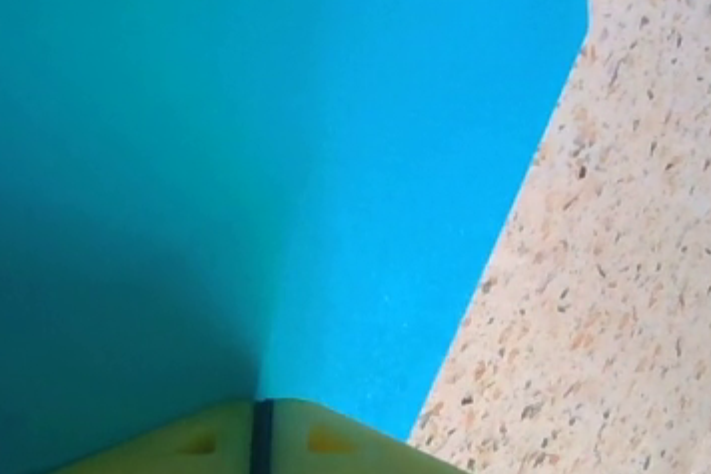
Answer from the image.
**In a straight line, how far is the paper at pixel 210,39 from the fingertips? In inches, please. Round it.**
2 inches

